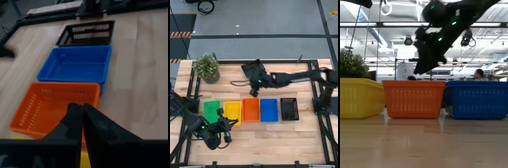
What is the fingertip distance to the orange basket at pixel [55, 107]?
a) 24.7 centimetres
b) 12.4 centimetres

a)

